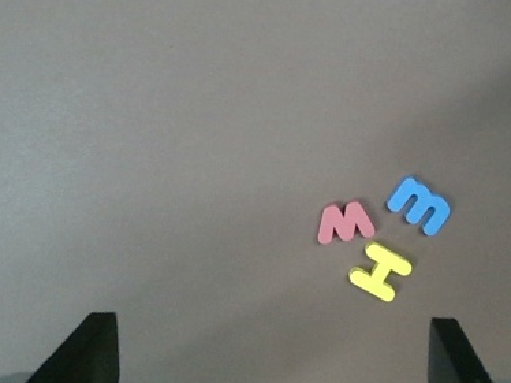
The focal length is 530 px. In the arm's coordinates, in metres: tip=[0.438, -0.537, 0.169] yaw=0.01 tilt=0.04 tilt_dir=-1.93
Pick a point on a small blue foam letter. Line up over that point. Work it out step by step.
Small blue foam letter: at (410, 188)
Spot straight below the gripper: (295, 205)
Offset right in the image ≈ 0.072 m
Offset up in the image ≈ 0.011 m
Image right, in the arm's axes = (cos(yaw), sin(yaw)) = (cos(0.01), sin(0.01)) = (1.000, 0.010)
Image up, in the arm's axes = (-sin(yaw), cos(yaw)) = (-0.010, 1.000)
Move = offset right × image right + offset up × image up = 0.072 × (1.000, 0.010) + 0.011 × (-0.010, 1.000) = (0.072, 0.012) m
New position = tip + move = (0.438, -0.537) + (0.072, 0.012) = (0.510, -0.525) m
Length of the move = √(0.072² + 0.012²) = 0.073 m
Lined up to begin with (within 0.02 m)? 0.073 ≥ 0.02, so no
